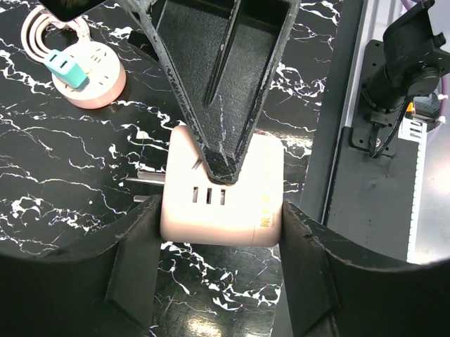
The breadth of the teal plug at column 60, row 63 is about 31 millimetres.
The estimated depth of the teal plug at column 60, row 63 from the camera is 358 millimetres.
